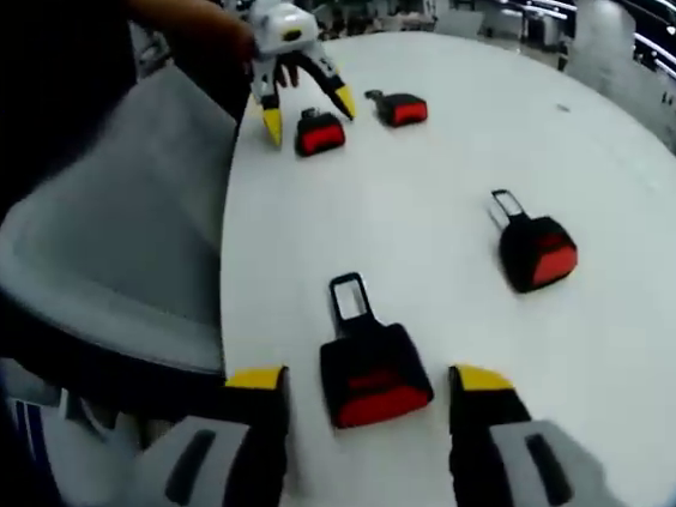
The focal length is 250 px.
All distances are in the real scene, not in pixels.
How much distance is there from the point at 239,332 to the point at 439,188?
19.4 centimetres

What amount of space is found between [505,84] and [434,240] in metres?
0.499

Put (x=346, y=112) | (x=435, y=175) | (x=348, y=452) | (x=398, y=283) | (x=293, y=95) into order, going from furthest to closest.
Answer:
(x=293, y=95) > (x=346, y=112) > (x=435, y=175) > (x=398, y=283) > (x=348, y=452)

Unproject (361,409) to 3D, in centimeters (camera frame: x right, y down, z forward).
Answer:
(0.9, 6.4, 9.0)

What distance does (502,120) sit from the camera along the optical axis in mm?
266

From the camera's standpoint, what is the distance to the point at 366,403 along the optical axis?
0.090 m

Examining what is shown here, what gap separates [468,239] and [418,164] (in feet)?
0.317

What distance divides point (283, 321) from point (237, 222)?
0.382ft

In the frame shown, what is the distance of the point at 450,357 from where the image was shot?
12.3cm

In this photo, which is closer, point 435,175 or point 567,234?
point 567,234

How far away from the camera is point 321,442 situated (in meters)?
0.109

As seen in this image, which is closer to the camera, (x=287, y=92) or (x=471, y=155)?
(x=471, y=155)

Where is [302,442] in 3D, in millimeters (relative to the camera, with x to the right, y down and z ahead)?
(-22, 103, 110)

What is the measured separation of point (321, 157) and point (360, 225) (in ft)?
0.372

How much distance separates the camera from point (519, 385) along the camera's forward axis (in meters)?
0.101

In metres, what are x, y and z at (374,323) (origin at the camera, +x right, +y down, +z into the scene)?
(0.019, 0.037, 0.130)

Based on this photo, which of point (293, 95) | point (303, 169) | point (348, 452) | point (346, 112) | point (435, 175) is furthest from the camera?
point (293, 95)

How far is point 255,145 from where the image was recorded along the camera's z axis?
319mm

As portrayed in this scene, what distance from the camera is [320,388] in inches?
5.02

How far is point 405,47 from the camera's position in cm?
68.0

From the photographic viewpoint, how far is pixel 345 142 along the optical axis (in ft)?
0.865

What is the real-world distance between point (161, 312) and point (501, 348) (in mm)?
214

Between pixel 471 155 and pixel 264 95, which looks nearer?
pixel 471 155
